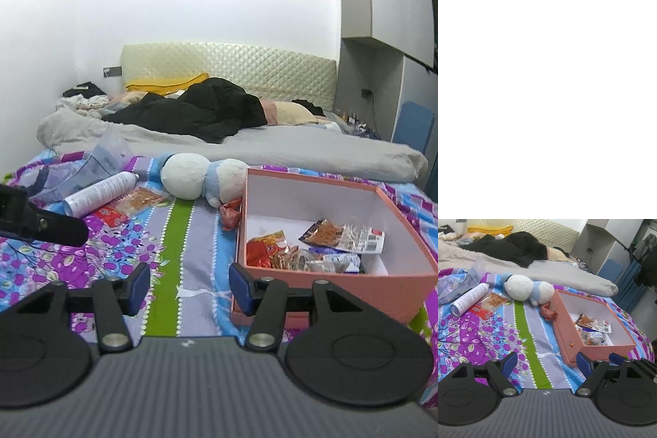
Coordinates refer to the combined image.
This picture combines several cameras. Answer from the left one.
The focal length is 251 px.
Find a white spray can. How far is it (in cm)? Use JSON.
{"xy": [103, 194], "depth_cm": 59.0}
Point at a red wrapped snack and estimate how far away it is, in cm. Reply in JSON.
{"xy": [231, 214], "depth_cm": 49.3}
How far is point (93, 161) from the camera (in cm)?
58.0
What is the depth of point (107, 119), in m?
0.968
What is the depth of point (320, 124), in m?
1.165
